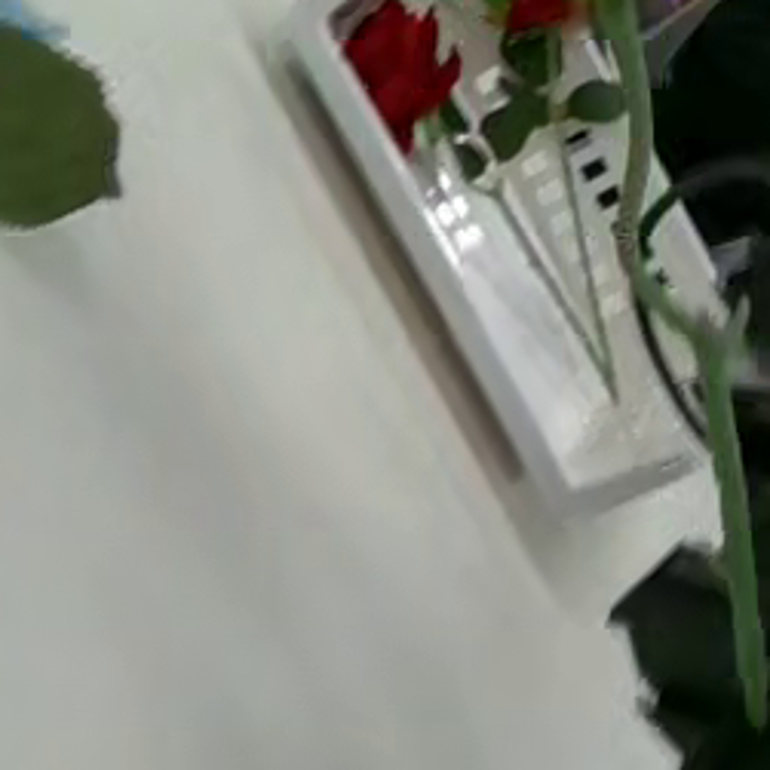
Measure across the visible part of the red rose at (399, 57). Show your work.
Actual span ≈ 6.9 cm
Edges: (372, 16), (435, 110)
Apparent span = √((435 - 372)² + (110 - 16)²) = 113 px
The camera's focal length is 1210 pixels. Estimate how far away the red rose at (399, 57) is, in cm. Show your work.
Depth = focal length × actual span / apparent span = 1210 × 6.9 / 113 = 73.9 cm
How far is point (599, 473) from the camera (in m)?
0.737
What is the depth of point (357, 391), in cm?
65.7
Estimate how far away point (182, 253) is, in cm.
58.4
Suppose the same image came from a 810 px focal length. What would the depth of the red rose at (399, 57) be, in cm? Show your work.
Depth = focal length × actual span / apparent span = 810 × 6.9 / 113 = 49.5 cm
